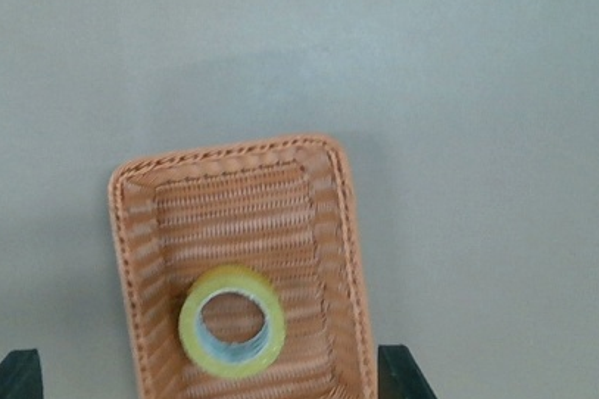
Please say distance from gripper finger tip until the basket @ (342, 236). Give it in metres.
0.433
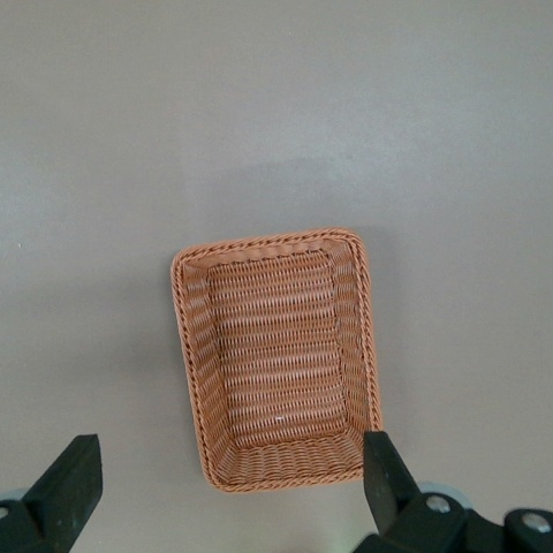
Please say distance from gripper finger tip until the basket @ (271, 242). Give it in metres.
0.421
